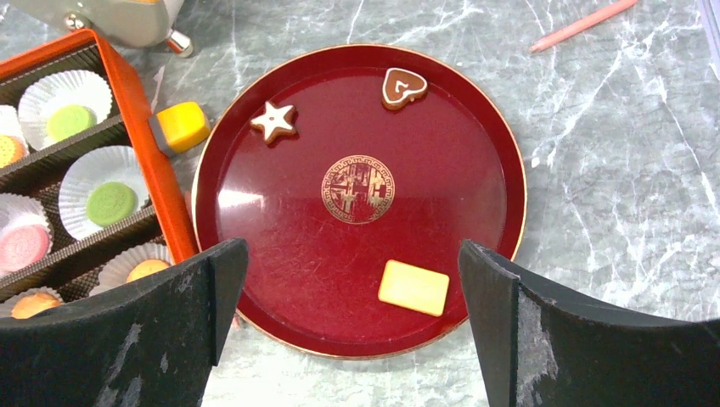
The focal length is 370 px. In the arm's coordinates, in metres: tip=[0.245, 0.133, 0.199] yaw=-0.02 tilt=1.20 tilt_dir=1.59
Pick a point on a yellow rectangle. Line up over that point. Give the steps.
Yellow rectangle: pixel (413, 287)
Spot straight below the gripper: (379, 290)
Gap right in the picture ≈ 0.029 m
Gap up in the picture ≈ 0.002 m
Picture right, in the arm's axes = (cos(yaw), sin(yaw)) = (cos(-0.02), sin(-0.02)) = (1.000, -0.020)
Picture up, in the arm's axes = (-sin(yaw), cos(yaw)) = (0.020, 1.000)
Move = gap right * picture right + gap up * picture up = 0.029 * (1.000, -0.020) + 0.002 * (0.020, 1.000) = (0.029, 0.001) m
Target = tip + move = (0.245, 0.133) + (0.029, 0.001) = (0.274, 0.134) m
Distance to move = sqrt(0.029^2 + 0.001^2) = 0.029 m
Lined up already (within 0.02 m)? 0.029 >= 0.02, so no
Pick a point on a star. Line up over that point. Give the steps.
Star: pixel (271, 123)
Spot straight below the gripper: (379, 290)
Gap right in the picture ≈ -0.107 m
Gap up in the picture ≈ 0.164 m
Picture right, in the arm's axes = (cos(yaw), sin(yaw)) = (cos(-0.02), sin(-0.02)) = (1.000, -0.020)
Picture up, in the arm's axes = (-sin(yaw), cos(yaw)) = (0.020, 1.000)
Move = gap right * picture right + gap up * picture up = -0.107 * (1.000, -0.020) + 0.164 * (0.020, 1.000) = (-0.104, 0.166) m
Target = tip + move = (0.245, 0.133) + (-0.104, 0.166) = (0.141, 0.299) m
Distance to move = sqrt((-0.104)^2 + 0.166^2) = 0.196 m
Lined up already (within 0.02 m)? 0.196 >= 0.02, so no
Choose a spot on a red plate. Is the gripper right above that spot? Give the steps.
Red plate: pixel (435, 148)
Spot straight below the gripper: (379, 290)
Gap right in the picture ≈ 0.056 m
Gap up in the picture ≈ 0.137 m
Picture right, in the arm's axes = (cos(yaw), sin(yaw)) = (cos(-0.02), sin(-0.02)) = (1.000, -0.020)
Picture up, in the arm's axes = (-sin(yaw), cos(yaw)) = (0.020, 1.000)
Move = gap right * picture right + gap up * picture up = 0.056 * (1.000, -0.020) + 0.137 * (0.020, 1.000) = (0.059, 0.136) m
Target = tip + move = (0.245, 0.133) + (0.059, 0.136) = (0.304, 0.269) m
Distance to move = sqrt(0.059^2 + 0.136^2) = 0.148 m
Lined up (within 0.02 m)? 0.148 >= 0.02, so no
